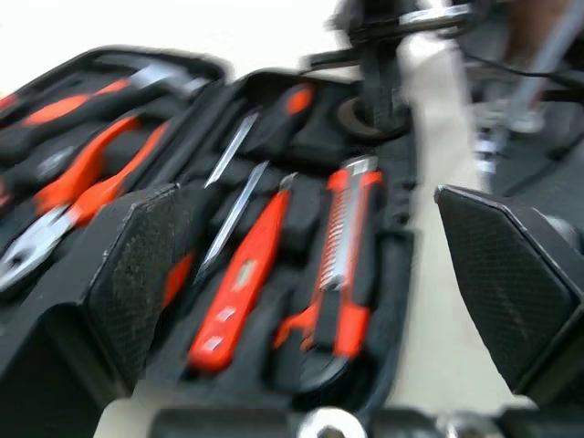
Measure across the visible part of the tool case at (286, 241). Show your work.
Physical size ~ 18.6 cm
Endpoints: (63, 241), (412, 241)
Size in pixels = 412 - 63 = 349 px
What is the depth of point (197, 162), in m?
0.229
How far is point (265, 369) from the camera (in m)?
0.154
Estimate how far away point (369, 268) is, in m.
0.184
